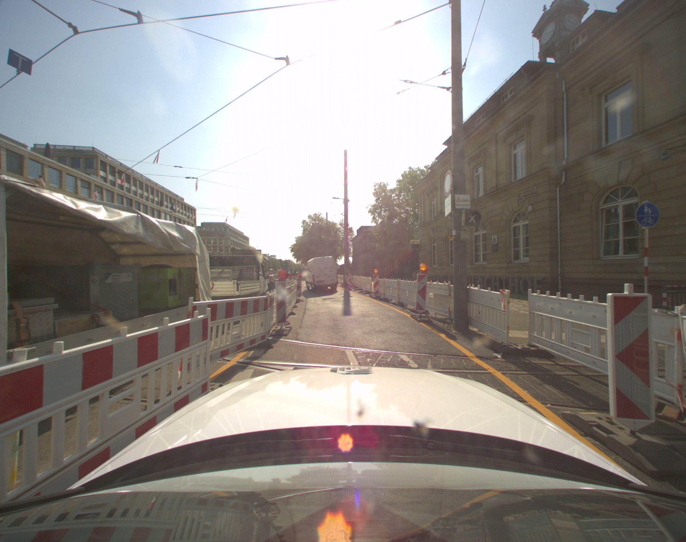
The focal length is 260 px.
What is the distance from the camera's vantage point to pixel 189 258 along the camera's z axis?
5836mm

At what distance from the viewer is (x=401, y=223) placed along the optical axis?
142 feet

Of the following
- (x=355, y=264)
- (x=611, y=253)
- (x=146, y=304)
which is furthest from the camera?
(x=355, y=264)

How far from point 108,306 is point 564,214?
51.7ft

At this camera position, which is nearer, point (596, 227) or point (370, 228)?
point (596, 227)

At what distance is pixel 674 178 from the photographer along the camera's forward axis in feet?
26.5

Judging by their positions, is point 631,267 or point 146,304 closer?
point 146,304

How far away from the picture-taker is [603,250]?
10.4 metres

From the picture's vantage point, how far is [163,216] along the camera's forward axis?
2809 inches

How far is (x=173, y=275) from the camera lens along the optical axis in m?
4.87

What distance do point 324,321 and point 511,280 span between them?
36.6 feet

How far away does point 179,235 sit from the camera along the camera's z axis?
4759 millimetres

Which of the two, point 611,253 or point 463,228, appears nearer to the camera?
point 611,253

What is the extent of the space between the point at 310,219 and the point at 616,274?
229 ft

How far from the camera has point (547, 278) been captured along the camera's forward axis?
1182 cm

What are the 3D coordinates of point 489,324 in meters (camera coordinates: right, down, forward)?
(2.96, 1.12, 5.36)

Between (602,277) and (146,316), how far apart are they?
1458 cm

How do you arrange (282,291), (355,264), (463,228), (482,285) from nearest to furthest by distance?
(282,291) → (482,285) → (463,228) → (355,264)

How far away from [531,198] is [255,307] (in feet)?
46.2

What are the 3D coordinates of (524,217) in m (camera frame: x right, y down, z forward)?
(9.77, -2.82, 14.15)

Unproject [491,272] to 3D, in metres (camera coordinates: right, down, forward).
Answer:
(8.84, 0.21, 15.85)

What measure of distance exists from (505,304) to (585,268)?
9246 mm

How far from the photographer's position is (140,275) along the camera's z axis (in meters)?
4.49
